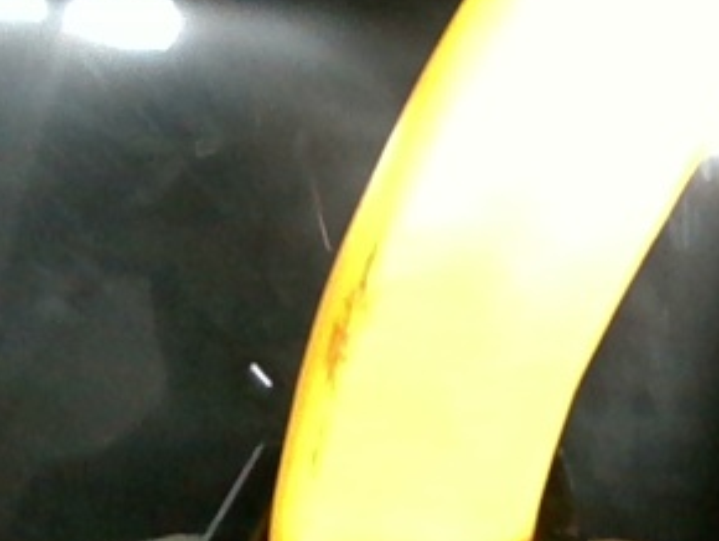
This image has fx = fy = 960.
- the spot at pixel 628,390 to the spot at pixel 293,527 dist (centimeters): 15.2
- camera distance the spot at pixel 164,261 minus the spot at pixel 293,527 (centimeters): 13.7
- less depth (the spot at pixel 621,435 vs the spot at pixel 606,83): spot at pixel 606,83
